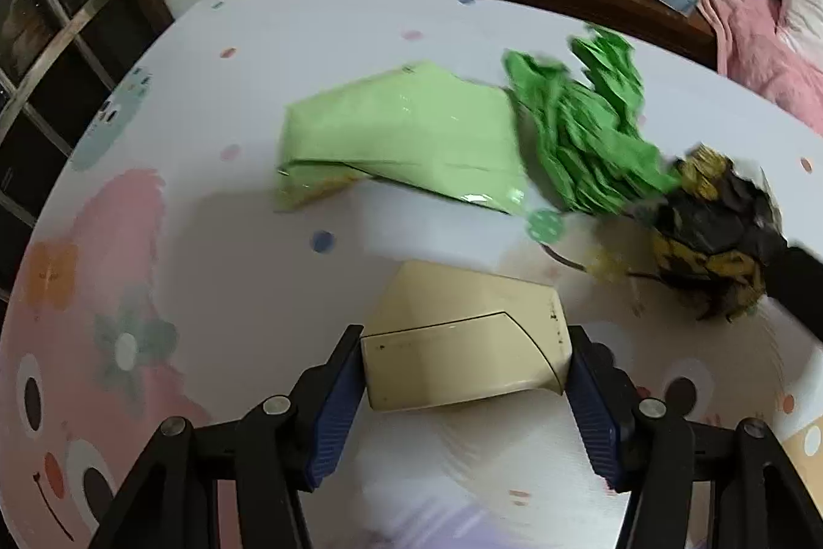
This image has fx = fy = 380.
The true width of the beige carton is 3.9cm.
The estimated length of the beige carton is 5.9cm.
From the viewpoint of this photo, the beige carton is 10.1cm away.
